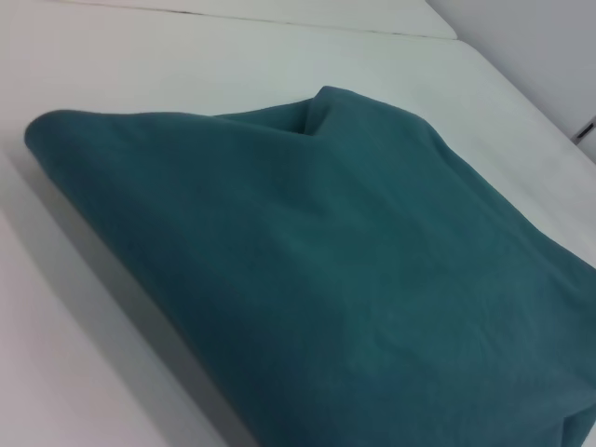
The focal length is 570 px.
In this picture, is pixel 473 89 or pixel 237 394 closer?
pixel 237 394

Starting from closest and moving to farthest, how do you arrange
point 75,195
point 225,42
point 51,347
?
point 51,347 < point 75,195 < point 225,42

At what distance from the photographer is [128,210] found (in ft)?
0.689

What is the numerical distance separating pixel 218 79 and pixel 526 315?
0.226 meters

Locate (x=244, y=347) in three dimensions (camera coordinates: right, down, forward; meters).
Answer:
(-0.016, 0.041, 0.194)

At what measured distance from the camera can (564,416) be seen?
280 mm

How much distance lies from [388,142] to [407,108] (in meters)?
0.151

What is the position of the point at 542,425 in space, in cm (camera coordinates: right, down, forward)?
(11.4, 9.0, 26.0)

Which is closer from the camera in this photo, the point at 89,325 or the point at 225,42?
the point at 89,325

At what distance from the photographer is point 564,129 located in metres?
0.701

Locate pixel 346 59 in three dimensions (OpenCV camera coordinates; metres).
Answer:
(0.047, -0.143, 0.485)

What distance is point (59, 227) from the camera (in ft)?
0.719

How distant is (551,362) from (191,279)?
0.642 feet

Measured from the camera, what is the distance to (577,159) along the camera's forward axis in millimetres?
637

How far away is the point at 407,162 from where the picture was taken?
34.2 centimetres

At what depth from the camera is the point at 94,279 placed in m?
0.212

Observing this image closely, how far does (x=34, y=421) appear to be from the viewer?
0.557ft

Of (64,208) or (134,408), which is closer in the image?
(134,408)

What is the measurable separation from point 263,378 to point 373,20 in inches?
19.19

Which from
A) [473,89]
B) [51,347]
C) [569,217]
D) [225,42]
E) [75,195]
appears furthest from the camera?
[473,89]

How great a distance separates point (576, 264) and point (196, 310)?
0.940 ft

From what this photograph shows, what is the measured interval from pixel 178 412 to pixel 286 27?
13.78 inches

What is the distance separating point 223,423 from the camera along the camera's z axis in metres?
0.201
